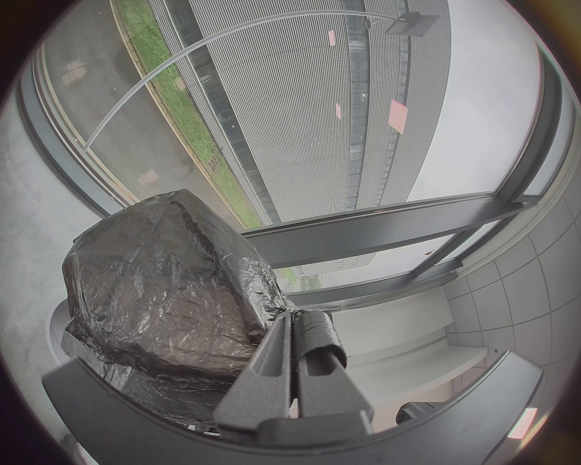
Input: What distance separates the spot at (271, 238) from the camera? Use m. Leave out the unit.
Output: 0.649
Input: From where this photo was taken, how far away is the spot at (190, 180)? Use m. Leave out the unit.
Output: 0.425
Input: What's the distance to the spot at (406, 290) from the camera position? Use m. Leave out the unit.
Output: 2.040
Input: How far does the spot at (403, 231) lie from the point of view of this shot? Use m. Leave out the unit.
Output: 0.585
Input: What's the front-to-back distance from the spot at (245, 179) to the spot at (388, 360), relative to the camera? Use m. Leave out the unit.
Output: 1.305
